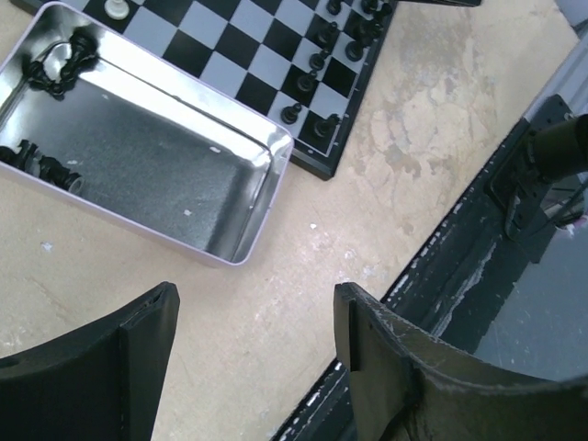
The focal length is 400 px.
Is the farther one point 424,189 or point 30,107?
point 424,189

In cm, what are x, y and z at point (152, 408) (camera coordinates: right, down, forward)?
(-4.3, 5.7, 11.8)

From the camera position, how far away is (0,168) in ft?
0.771

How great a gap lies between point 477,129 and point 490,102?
0.046 metres

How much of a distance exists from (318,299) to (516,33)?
45.4 cm

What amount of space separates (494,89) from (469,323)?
0.946 ft

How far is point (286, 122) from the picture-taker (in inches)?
13.50

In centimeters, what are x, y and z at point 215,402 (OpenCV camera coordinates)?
(-6.1, 14.1, 30.1)

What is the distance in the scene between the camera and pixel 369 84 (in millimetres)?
412

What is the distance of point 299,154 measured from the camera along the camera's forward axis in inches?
13.70

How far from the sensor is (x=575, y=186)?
0.503 metres

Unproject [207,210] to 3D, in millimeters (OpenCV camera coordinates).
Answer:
(-71, -8, 319)

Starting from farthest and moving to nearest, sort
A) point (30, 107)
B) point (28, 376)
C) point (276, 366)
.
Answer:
point (276, 366) → point (30, 107) → point (28, 376)

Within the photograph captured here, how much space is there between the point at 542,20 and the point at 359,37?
0.342 metres

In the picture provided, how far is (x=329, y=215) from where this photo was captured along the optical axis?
36.8 cm

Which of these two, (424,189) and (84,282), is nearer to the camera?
(84,282)

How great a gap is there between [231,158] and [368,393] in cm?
25.8

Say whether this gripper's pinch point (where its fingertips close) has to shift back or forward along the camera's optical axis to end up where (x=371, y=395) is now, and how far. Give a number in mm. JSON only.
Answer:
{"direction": "back", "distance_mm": 44}

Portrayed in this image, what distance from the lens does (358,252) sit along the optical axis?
376mm

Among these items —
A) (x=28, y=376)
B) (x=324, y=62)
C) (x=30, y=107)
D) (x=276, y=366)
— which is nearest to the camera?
(x=28, y=376)

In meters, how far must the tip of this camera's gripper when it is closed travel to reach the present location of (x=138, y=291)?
0.178

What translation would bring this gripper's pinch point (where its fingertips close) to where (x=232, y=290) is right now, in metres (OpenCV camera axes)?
(-0.037, 0.031, 0.172)

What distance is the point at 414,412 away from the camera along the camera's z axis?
7.2 centimetres

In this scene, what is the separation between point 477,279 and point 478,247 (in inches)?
1.39

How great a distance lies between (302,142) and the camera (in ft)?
1.146

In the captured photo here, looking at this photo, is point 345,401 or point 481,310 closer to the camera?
point 345,401

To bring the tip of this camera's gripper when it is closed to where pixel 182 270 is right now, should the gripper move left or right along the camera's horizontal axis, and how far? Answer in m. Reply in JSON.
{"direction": "left", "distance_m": 0.075}
